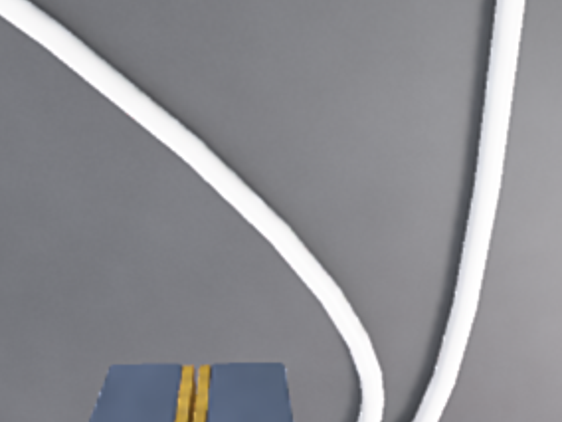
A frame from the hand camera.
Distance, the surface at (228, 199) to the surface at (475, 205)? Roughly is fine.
55 mm
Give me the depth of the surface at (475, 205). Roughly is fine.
177 mm
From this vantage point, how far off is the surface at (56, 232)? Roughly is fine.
184 mm
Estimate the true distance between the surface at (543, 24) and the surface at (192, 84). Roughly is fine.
74 mm
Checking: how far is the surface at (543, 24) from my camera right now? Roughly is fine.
160 mm
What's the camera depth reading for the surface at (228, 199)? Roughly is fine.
175 mm
